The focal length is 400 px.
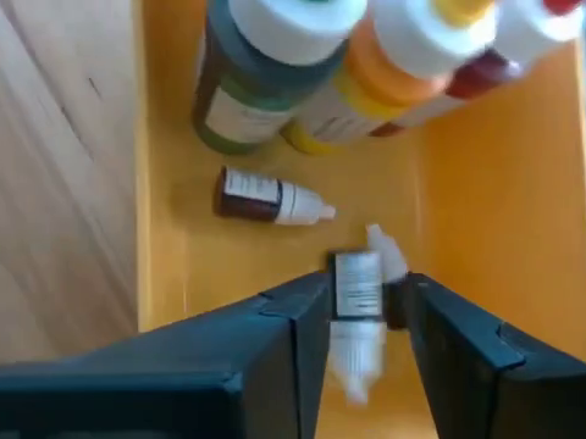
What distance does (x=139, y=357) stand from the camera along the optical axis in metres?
0.05

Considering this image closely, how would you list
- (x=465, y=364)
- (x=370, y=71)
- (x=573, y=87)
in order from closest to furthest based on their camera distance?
(x=465, y=364)
(x=370, y=71)
(x=573, y=87)

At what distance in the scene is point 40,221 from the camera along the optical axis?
147 millimetres

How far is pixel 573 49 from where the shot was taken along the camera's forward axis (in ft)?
0.41

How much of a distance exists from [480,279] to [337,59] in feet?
0.38

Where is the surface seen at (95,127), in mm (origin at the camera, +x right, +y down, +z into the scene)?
(-72, -34, 153)

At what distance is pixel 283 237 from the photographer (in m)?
0.17

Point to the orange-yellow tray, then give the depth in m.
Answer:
(512,220), 0.149 m

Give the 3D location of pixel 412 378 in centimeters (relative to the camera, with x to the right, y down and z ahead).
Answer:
(5.4, 7.2, 17.4)

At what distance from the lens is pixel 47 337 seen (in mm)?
145

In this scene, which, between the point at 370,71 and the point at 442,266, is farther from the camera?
the point at 442,266

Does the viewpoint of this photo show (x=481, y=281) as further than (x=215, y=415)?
Yes

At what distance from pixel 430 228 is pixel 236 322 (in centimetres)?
14.0

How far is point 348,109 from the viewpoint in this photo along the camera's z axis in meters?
0.12

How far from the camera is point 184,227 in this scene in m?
0.16

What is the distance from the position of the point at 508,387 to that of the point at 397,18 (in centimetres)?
7.5

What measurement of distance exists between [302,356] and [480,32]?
0.08m

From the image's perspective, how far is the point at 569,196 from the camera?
0.13 metres
